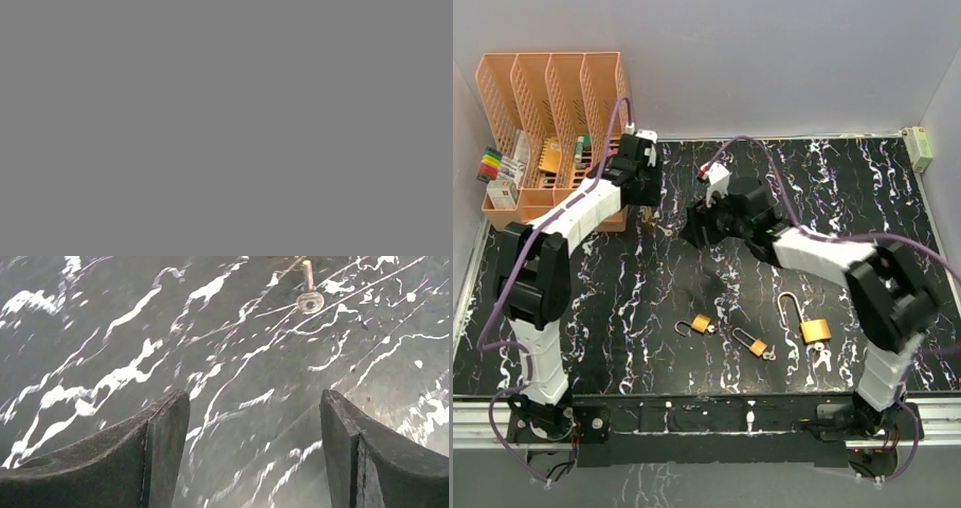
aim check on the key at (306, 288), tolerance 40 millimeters No.
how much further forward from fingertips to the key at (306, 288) 134 millimeters.
